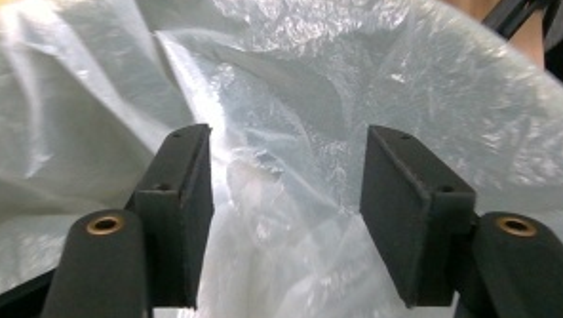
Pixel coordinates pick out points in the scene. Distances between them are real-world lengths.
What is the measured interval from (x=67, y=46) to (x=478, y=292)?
0.129 m

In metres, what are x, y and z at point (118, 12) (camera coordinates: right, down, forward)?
(-0.051, -0.046, 0.127)

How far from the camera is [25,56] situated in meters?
0.122

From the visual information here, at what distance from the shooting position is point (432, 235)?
7.9cm

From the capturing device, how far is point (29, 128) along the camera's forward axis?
0.134 meters

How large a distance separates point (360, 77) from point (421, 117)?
24 mm

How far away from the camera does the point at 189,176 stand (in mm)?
83

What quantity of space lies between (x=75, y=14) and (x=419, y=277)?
0.120m

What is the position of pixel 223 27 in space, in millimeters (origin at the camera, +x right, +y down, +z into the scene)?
(-20, -45, 140)

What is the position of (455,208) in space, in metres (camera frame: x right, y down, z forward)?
(0.032, 0.009, 0.078)

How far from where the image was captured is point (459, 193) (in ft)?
0.254

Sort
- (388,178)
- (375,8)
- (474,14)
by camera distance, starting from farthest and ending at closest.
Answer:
(474,14)
(375,8)
(388,178)

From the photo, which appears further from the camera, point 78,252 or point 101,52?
point 101,52

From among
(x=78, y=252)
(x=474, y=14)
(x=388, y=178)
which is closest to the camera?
(x=78, y=252)

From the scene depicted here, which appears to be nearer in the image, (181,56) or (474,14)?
(181,56)

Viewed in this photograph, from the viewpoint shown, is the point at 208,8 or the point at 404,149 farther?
the point at 208,8

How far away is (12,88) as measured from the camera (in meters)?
0.127

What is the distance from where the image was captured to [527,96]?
0.382 feet

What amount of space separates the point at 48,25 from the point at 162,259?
0.087 meters

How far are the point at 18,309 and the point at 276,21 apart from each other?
0.358 ft

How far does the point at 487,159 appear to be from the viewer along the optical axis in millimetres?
127

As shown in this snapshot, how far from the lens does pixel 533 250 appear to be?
0.069 meters

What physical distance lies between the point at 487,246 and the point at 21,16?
134mm
